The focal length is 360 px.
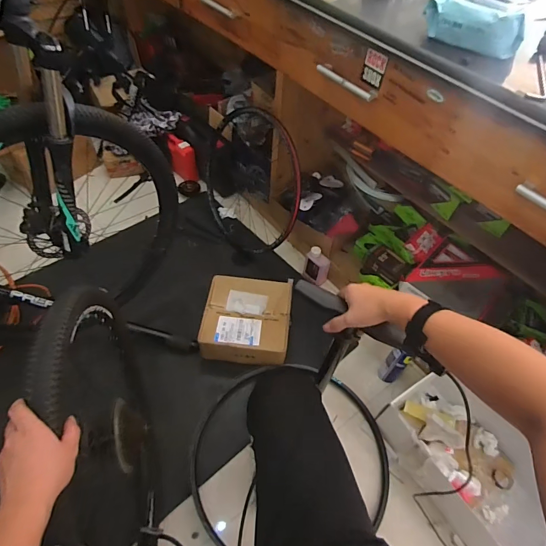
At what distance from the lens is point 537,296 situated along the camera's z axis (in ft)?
3.549

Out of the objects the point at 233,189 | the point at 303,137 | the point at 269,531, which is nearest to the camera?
the point at 269,531

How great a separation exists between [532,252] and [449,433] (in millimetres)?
583

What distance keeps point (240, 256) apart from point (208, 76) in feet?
2.875

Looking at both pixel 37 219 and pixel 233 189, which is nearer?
pixel 37 219

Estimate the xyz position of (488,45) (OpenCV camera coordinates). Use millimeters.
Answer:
(408, -430, 710)

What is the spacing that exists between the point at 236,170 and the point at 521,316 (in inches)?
46.28

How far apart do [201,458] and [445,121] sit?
1.046 metres

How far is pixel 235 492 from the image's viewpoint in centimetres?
99.5

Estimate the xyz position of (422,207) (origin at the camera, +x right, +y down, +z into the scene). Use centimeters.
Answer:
(50.2, -21.6, 122.7)

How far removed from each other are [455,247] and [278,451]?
95.7 centimetres

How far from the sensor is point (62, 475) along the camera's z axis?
0.426 m

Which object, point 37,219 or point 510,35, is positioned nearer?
point 510,35

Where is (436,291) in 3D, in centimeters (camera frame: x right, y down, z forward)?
(51.7, 6.2, 114.2)

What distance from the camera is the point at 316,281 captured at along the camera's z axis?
1.456 meters

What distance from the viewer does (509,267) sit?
112.5cm

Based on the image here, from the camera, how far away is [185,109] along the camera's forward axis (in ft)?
5.691

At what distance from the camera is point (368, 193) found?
1472 mm

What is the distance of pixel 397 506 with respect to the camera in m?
1.009

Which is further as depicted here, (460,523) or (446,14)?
(460,523)

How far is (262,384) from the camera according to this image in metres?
0.688

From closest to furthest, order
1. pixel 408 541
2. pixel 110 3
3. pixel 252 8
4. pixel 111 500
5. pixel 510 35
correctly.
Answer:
pixel 510 35 < pixel 111 500 < pixel 408 541 < pixel 252 8 < pixel 110 3

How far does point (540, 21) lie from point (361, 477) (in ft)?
4.225
